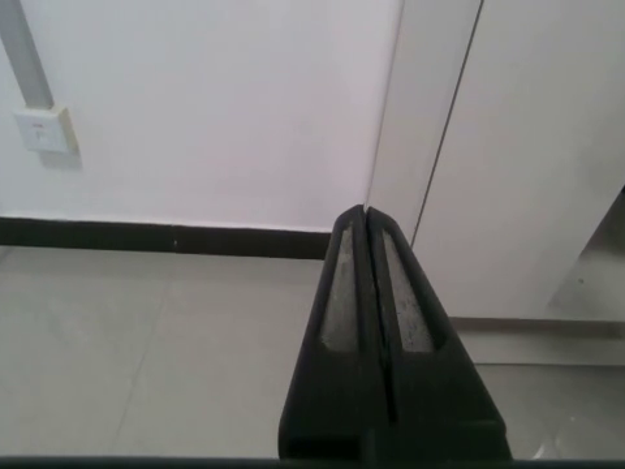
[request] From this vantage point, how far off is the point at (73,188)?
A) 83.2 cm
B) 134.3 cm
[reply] A) 83.2 cm
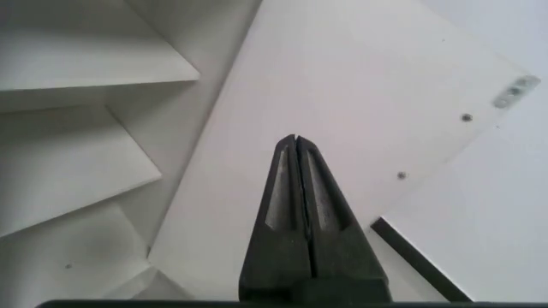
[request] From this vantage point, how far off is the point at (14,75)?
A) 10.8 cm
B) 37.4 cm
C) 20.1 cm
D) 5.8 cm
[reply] C) 20.1 cm
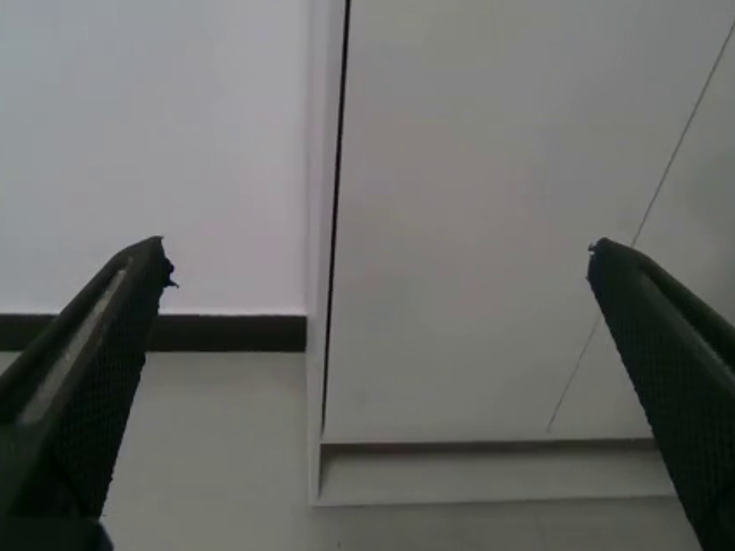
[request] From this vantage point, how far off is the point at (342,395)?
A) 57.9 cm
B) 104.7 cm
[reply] A) 57.9 cm
